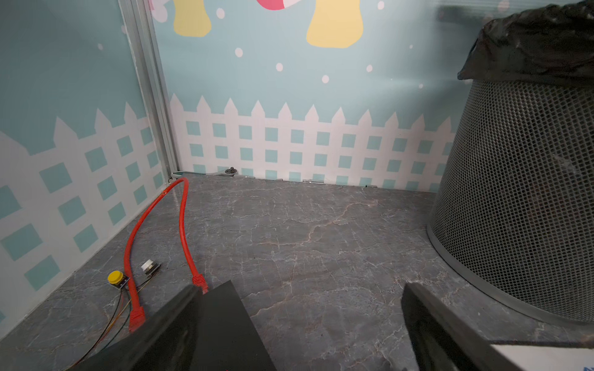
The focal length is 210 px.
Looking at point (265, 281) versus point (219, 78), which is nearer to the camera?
point (265, 281)

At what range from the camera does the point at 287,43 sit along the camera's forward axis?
403mm

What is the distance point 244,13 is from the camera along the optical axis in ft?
1.256

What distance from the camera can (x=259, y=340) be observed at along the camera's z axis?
18.5cm

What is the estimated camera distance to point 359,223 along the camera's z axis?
37.4 centimetres

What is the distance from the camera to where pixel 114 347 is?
0.172 m

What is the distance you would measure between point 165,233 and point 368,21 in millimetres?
492

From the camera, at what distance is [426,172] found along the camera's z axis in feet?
1.692

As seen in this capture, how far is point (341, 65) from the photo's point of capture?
0.420 meters

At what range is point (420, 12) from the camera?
0.380 m

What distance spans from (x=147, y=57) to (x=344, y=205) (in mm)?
460

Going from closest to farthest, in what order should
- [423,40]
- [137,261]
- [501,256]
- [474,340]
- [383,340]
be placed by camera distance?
1. [474,340]
2. [383,340]
3. [501,256]
4. [137,261]
5. [423,40]

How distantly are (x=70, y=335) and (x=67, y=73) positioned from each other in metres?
0.300

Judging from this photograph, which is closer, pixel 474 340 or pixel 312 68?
pixel 474 340

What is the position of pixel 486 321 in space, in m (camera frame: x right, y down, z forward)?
(0.216, 0.153, 0.239)

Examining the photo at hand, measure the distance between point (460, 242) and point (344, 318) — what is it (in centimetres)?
19.5

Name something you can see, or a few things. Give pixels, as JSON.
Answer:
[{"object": "red cable", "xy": [183, 224]}]

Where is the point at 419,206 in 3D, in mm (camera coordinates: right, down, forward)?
(249, 51, 431)
